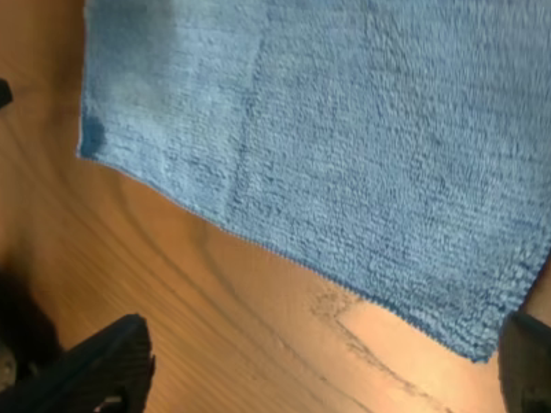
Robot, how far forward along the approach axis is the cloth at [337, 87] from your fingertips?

12.5 cm

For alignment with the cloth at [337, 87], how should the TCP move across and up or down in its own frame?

right 0.7 cm; up 2.9 cm

